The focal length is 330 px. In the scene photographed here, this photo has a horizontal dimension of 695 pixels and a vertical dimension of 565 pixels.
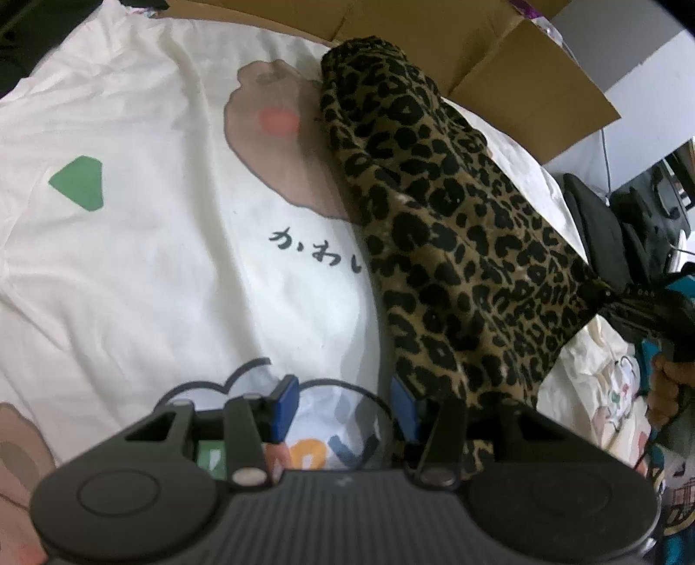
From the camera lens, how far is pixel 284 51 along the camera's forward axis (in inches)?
11.24

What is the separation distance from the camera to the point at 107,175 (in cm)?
16.2

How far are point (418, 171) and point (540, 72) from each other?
0.357m

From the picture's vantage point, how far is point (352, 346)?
0.202m

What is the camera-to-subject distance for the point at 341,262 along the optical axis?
220 mm

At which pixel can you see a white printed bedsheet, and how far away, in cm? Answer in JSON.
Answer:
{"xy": [152, 260], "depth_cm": 16.3}

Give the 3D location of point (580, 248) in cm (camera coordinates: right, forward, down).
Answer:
(37.1, 41.5, -8.9)

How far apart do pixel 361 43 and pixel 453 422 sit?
1.190 ft

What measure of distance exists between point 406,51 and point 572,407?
53.2 cm

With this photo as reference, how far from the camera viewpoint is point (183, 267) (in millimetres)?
170

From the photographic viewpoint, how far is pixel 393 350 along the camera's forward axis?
21.4 centimetres

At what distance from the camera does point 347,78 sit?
25.8cm

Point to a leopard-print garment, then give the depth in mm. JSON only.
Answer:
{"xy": [456, 243], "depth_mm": 217}

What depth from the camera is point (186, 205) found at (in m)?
0.183

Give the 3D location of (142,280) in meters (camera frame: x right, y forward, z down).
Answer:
(-0.115, 0.157, -0.014)

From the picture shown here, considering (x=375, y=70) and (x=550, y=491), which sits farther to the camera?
(x=375, y=70)

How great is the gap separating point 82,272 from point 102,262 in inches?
0.56

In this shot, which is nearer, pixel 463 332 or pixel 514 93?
pixel 463 332

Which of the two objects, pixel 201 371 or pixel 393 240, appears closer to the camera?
pixel 201 371
